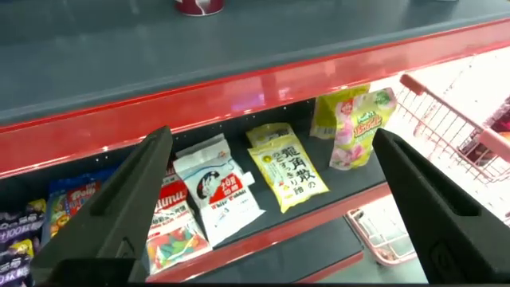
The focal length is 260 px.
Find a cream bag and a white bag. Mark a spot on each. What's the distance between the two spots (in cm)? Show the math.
Cream bag: at (288, 172), depth ≈ 63.6 cm
White bag: at (219, 195), depth ≈ 57.9 cm
Offset in the image plane ≈ 16.8 cm
Depth offset = 63.6 − 57.9 = 5.7 cm
Total distance = √(offset in the image plane² + depth offset²) = √(16.8² + 5.7²) = 17.7 cm
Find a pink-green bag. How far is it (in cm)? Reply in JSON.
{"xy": [355, 131], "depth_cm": 59.9}
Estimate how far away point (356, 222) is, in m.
0.969
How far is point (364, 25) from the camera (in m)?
0.290
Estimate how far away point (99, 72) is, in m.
0.238
